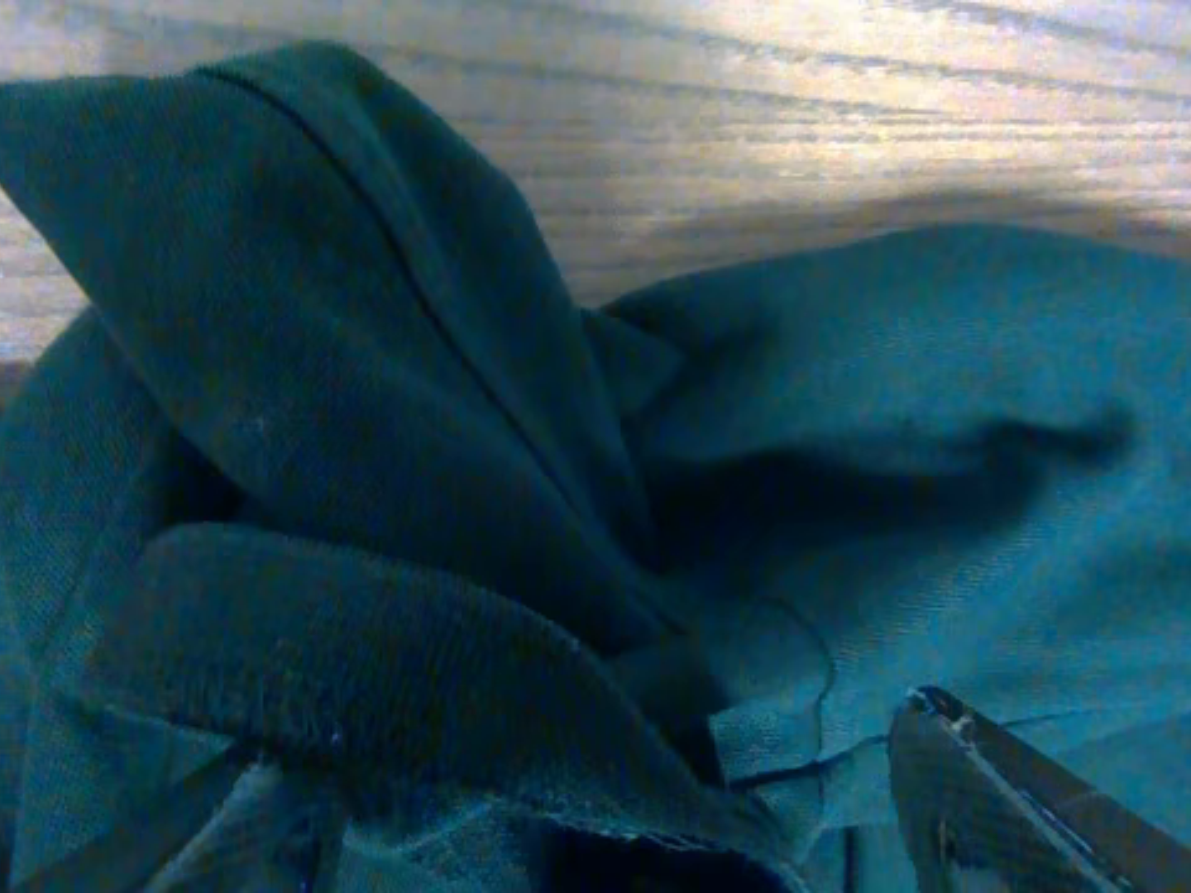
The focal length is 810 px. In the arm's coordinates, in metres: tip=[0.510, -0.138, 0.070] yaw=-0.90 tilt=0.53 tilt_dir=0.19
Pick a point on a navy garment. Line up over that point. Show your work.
Navy garment: pixel (440, 529)
Going straight down, the gripper lands at: (528, 612)
Error right in the image ≈ -0.020 m
Error up in the image ≈ 0.022 m
Image right, in the arm's axes = (cos(yaw), sin(yaw)) = (cos(-0.90), sin(-0.90)) = (0.622, -0.783)
Image up, in the arm's axes = (-sin(yaw), cos(yaw)) = (0.783, 0.622)
Move = error right × image right + error up × image up = -0.020 × (0.622, -0.783) + 0.022 × (0.783, 0.622) = (0.005, 0.029) m
New position = tip + move = (0.510, -0.138) + (0.005, 0.029) = (0.515, -0.109) m
Length of the move = √(0.005² + 0.029²) = 0.029 m
Lined up already (within 0.02 m)? 0.029 ≥ 0.02, so no
